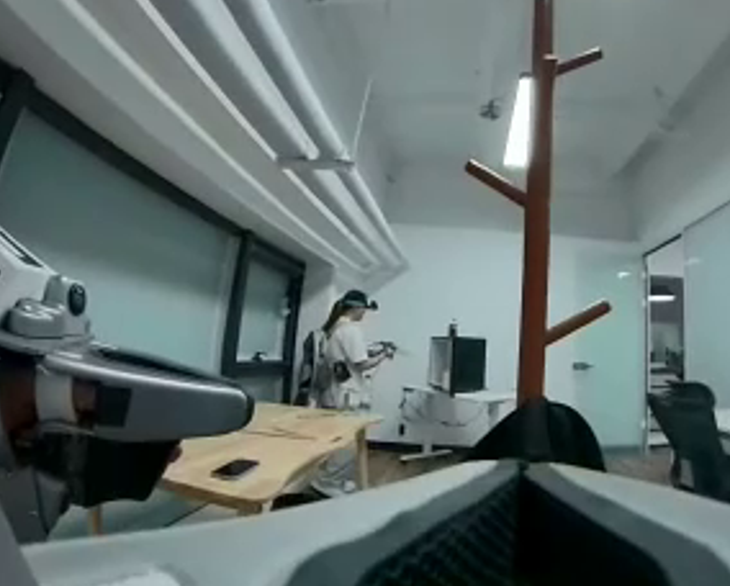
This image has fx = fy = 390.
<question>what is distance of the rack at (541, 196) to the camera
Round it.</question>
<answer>0.4 m</answer>
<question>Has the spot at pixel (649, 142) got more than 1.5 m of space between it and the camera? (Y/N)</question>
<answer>Y</answer>
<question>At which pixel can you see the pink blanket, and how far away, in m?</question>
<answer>Not in view</answer>
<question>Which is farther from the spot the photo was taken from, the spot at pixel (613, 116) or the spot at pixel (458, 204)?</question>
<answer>The spot at pixel (458, 204)</answer>
